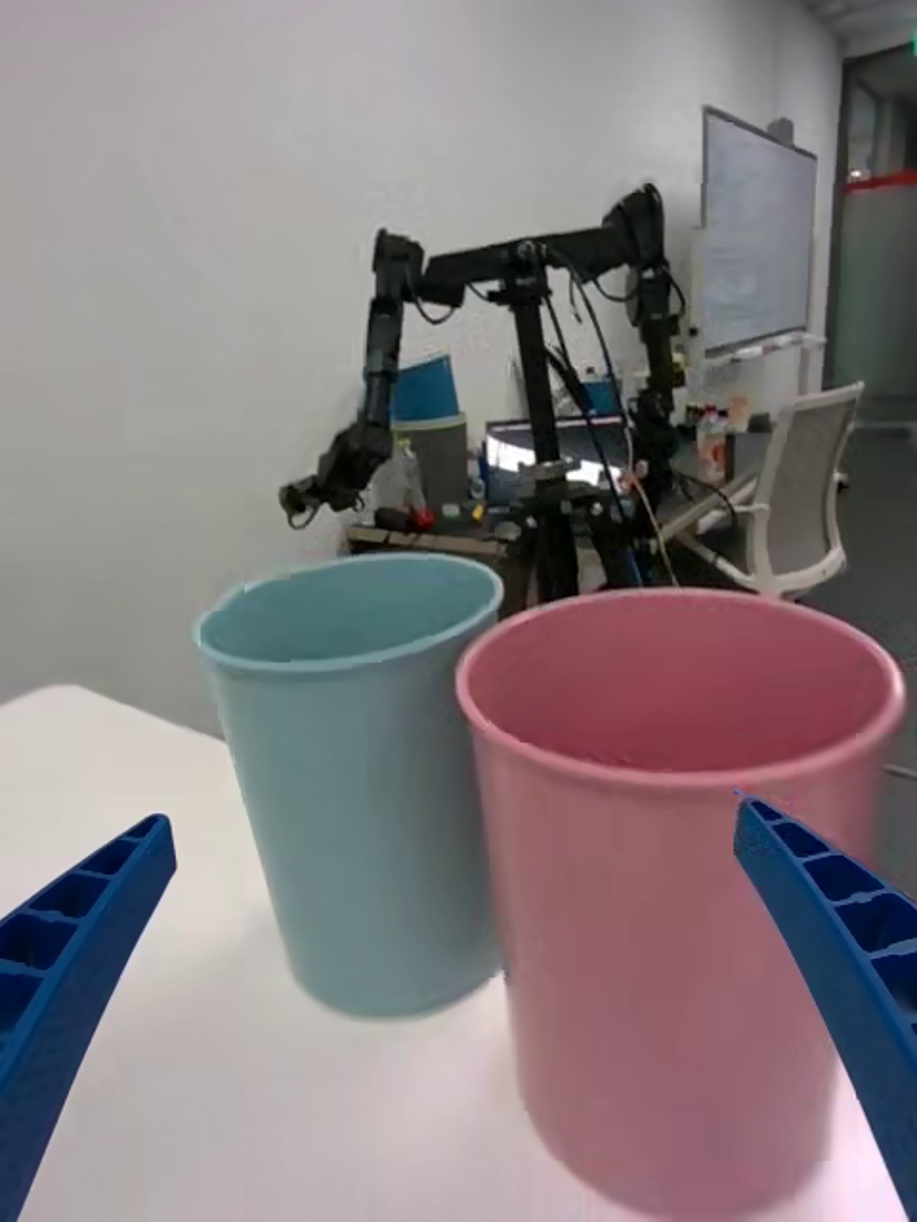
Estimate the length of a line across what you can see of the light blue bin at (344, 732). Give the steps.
Actual size ≈ 26.4 cm
Edge pixels: (348, 560), (348, 1012)
Size in pixels = 1012 - 560 = 452 px
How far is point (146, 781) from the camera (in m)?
0.673
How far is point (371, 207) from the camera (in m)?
1.908
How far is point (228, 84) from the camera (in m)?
1.547
